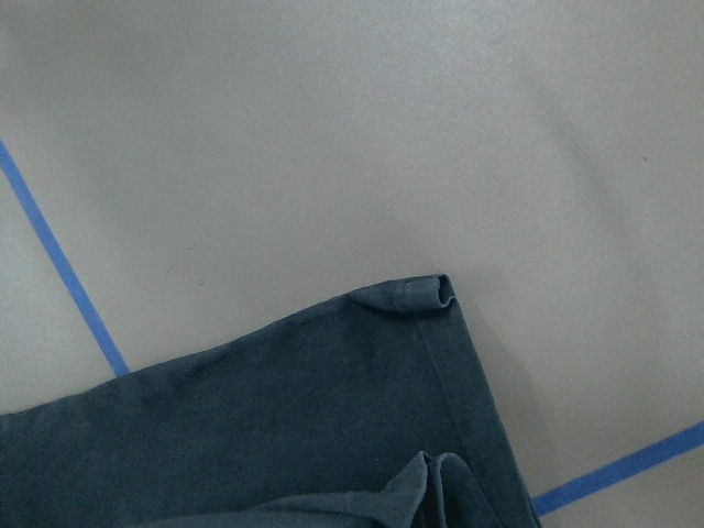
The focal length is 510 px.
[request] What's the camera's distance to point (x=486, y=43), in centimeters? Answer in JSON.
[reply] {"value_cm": 24.2}
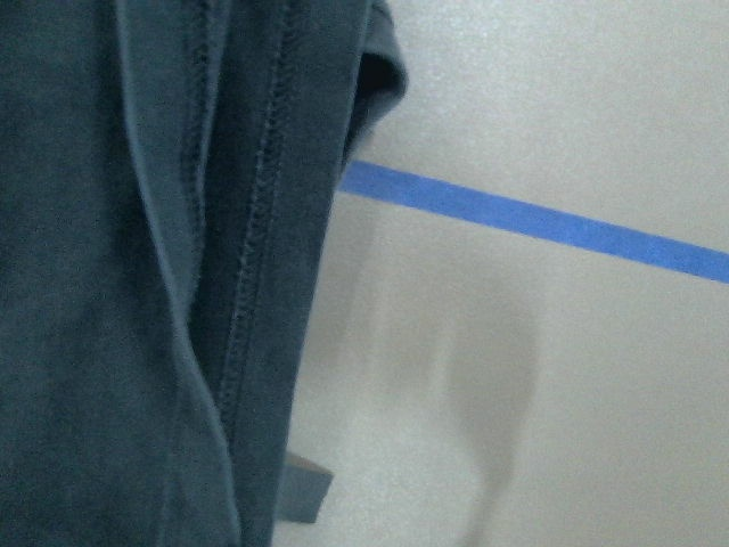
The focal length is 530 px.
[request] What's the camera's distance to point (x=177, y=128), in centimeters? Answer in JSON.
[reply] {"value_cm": 13.2}
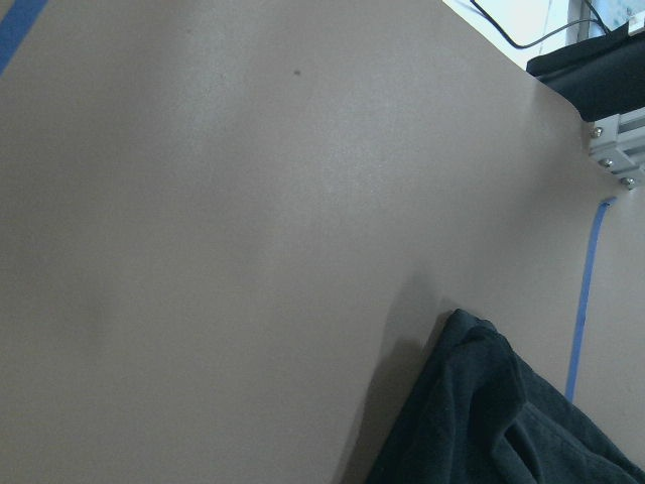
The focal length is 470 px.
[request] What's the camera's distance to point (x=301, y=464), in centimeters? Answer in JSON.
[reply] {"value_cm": 23.7}
